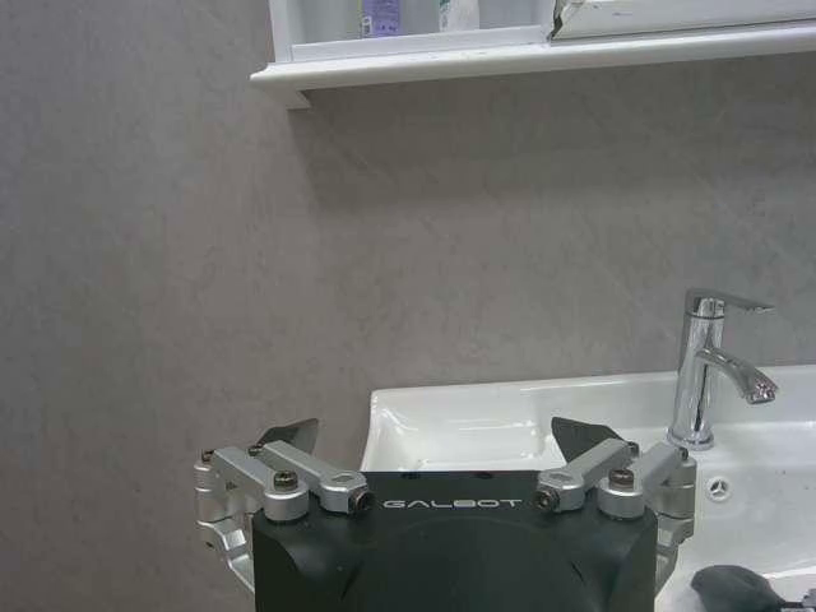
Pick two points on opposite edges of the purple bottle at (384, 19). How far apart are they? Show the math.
Actual size ≈ 3.9 cm
Opposite edges: (361, 19), (399, 19)
Size in the image = 399 - 361 = 38 px
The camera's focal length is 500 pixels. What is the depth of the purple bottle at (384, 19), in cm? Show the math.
Distance = focal length × actual size / size in the image = 500 × 3.9 / 38 = 51.3 cm
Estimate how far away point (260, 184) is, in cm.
62.3
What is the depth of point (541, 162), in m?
0.61
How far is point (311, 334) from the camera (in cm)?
66.3
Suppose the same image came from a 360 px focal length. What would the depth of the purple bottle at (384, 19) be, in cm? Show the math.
Distance = focal length × actual size / size in the image = 360 × 3.9 / 38 = 36.9 cm
